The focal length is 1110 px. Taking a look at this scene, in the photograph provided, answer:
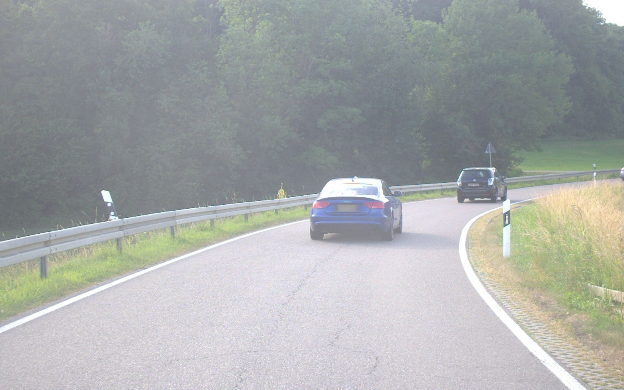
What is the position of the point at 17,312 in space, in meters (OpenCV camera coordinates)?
(-3.16, 1.30, 12.00)

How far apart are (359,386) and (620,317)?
14.9 feet

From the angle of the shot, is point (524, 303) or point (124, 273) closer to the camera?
point (524, 303)

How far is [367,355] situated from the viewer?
9.41 metres

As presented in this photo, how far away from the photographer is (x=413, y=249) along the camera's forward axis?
22028 mm

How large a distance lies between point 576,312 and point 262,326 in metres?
3.73

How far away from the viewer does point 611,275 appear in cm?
1321

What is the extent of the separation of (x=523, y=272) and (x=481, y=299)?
2878mm

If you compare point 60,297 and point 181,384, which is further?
point 60,297

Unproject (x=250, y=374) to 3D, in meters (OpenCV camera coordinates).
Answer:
(-0.45, 1.39, 8.47)

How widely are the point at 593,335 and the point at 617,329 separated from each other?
0.31m

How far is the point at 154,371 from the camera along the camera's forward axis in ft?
28.0

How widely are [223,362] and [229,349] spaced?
703 mm

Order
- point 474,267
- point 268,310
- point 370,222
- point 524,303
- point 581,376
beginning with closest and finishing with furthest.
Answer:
point 581,376, point 268,310, point 524,303, point 474,267, point 370,222

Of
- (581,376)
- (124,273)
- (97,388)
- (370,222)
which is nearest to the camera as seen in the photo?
(97,388)

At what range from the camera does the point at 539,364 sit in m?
9.19

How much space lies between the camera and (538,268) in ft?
54.8

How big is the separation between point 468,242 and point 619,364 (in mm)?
14756

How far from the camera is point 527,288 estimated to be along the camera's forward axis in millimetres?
14816

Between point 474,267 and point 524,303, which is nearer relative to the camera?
point 524,303

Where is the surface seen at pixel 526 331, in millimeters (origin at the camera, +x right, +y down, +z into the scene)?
(2143, 1388, 11045)

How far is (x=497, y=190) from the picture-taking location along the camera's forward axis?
1952 inches

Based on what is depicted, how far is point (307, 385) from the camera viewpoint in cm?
803
